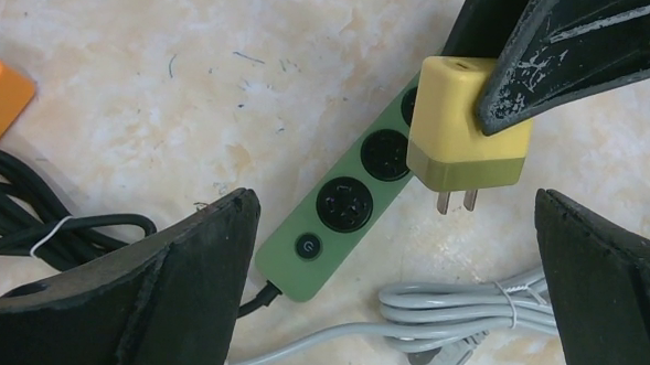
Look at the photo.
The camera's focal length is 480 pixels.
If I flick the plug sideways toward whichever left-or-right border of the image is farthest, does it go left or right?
left
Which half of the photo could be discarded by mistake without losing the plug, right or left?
left
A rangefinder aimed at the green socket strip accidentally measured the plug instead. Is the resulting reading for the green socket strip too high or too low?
too low
